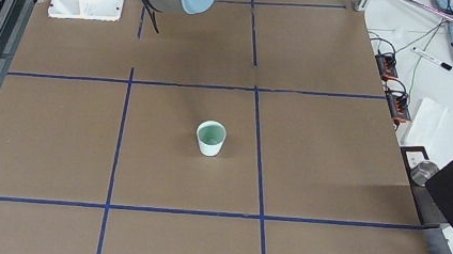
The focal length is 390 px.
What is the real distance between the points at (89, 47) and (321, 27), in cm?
81.3
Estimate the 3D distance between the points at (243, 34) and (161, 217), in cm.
69.0
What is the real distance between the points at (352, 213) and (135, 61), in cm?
78.1
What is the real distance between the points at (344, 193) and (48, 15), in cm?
112.6
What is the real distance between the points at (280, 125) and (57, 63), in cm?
74.1
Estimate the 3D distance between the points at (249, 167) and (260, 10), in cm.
63.4
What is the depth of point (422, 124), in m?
1.270
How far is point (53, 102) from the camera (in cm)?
121.1
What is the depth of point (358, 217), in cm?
100.6
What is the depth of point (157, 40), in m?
1.357
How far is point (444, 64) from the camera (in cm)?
143.2
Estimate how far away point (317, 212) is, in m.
1.016
